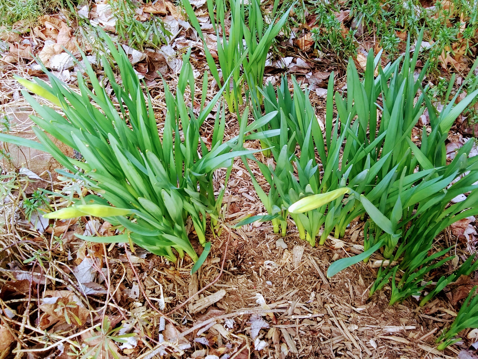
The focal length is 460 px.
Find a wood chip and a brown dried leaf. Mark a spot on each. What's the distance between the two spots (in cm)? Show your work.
Wood chip: at (207, 301), depth ≈ 59.6 cm
Brown dried leaf: at (59, 309), depth ≈ 56.8 cm
Offset in the image plane ≈ 18.0 cm
Depth offset = 59.6 − 56.8 = 2.8 cm
Straight-line distance = √(offset in the image plane² + depth offset²) = √(18.0² + 2.8²) = 18.2 cm
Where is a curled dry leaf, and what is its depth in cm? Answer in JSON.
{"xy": [156, 65], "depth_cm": 93.1}
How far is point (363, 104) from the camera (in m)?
0.58
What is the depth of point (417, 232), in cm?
57.0
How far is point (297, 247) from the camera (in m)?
0.64
